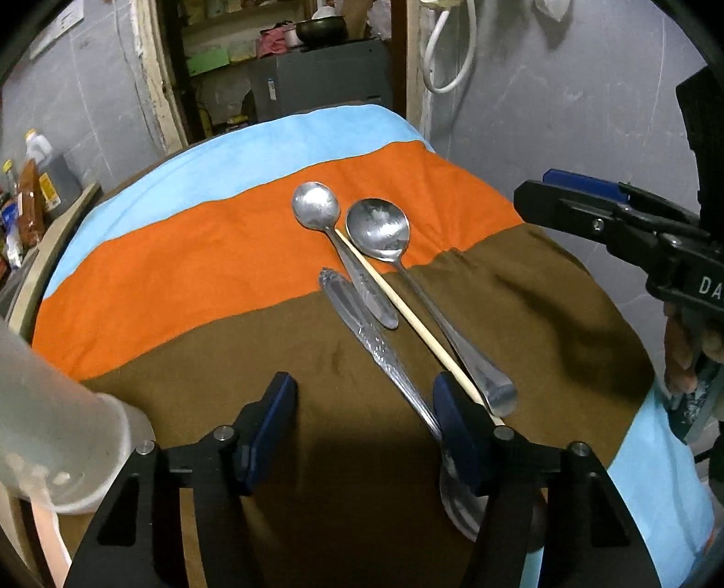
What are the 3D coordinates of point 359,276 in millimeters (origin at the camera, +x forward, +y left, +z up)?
(157, 1, 10)

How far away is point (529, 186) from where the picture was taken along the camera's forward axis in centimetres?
9.7

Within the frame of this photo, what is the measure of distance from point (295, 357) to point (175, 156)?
0.357 m

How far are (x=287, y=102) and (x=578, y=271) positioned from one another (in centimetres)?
108.5

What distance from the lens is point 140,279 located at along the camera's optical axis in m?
0.169

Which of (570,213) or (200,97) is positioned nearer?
(570,213)

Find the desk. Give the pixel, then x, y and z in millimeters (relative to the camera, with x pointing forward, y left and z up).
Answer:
(198,386), at (120, 83, -46)

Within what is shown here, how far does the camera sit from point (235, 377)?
12.3 cm

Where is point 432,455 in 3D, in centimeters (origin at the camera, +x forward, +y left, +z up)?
(9.7, -2.8, -6.4)

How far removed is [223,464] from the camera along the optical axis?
0.197ft

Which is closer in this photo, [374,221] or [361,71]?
[374,221]

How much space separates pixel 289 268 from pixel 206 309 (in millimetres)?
57

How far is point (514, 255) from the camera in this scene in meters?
0.174

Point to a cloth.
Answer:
(185, 271)

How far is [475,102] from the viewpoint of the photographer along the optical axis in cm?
66.2

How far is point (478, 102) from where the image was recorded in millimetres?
655

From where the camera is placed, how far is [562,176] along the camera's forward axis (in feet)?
0.439

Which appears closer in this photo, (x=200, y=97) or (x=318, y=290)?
(x=318, y=290)

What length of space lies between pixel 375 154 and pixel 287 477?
10.94 inches
